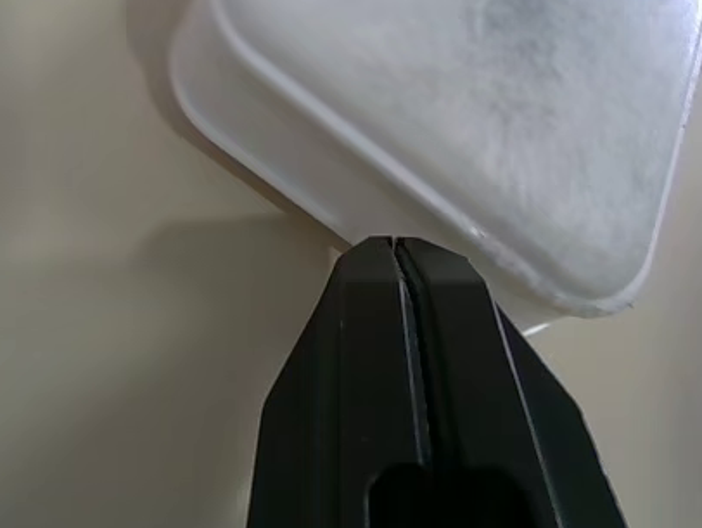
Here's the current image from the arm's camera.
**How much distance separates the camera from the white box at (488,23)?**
The camera is 4.0 inches from the white box at (488,23).

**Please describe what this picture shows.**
A closed black gripper points at a white, round-cornered object resting on a plain beige surface.

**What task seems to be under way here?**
Possibly reaching toward or pushing an object

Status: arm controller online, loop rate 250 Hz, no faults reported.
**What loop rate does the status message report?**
The reported loop rate is 250 Hz.

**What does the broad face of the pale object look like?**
It has a cloudy, mottled look with greyish patches.

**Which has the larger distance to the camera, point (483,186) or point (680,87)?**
Probably point (680,87).

